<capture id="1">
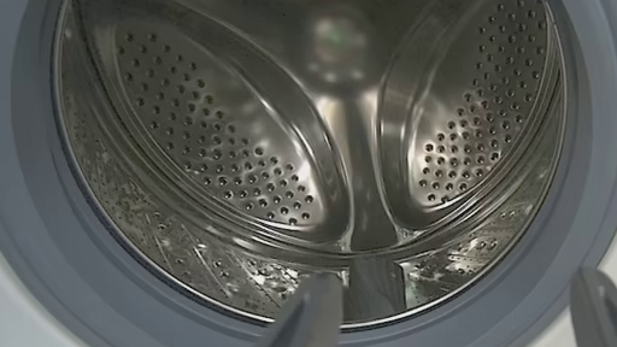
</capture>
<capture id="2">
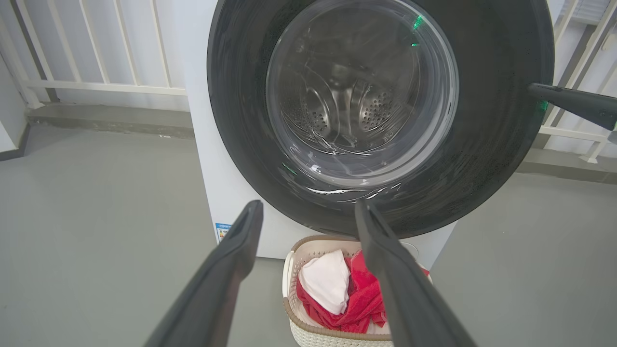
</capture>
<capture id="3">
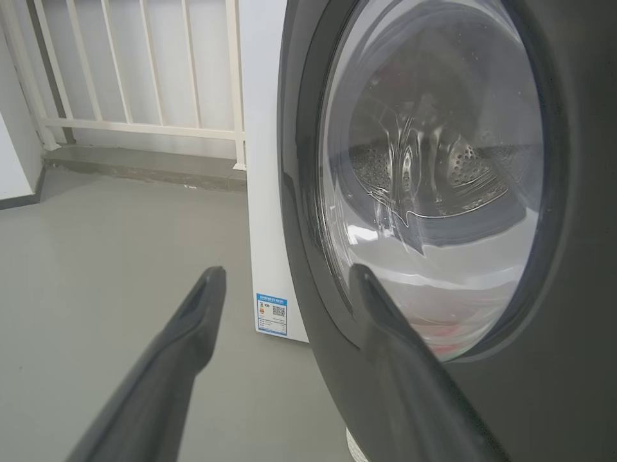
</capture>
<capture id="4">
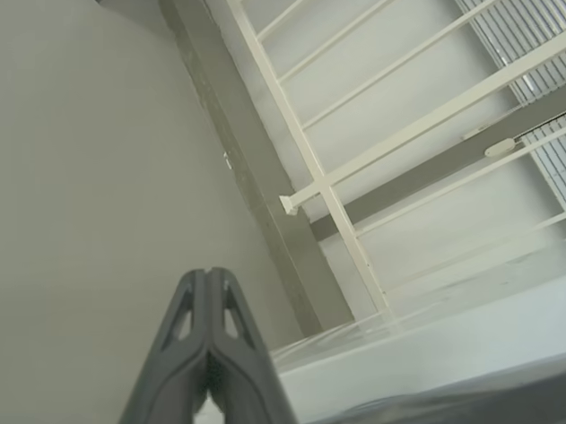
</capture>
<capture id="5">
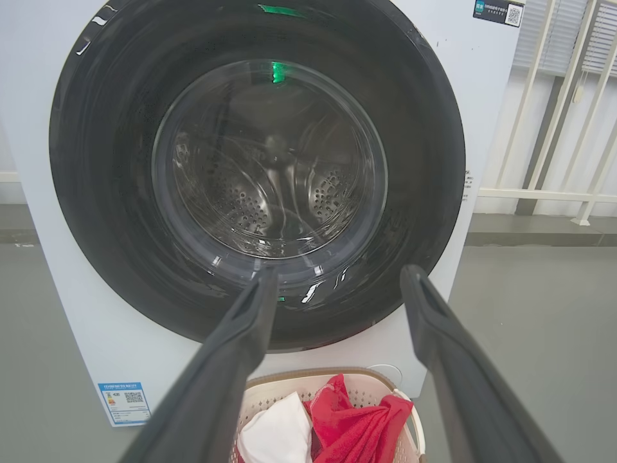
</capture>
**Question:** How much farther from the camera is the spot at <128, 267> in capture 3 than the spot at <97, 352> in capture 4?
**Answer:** 10.8 cm.

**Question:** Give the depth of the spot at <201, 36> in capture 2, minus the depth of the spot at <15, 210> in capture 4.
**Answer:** -27.3 cm.

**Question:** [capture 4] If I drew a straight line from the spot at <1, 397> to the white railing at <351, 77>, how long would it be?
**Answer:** Approximately 111.7 cm.

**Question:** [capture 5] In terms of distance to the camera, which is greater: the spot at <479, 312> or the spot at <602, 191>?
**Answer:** The spot at <602, 191>.

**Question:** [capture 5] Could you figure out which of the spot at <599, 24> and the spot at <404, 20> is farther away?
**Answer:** The spot at <599, 24>.

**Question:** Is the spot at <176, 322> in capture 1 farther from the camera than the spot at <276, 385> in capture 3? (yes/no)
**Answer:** No.

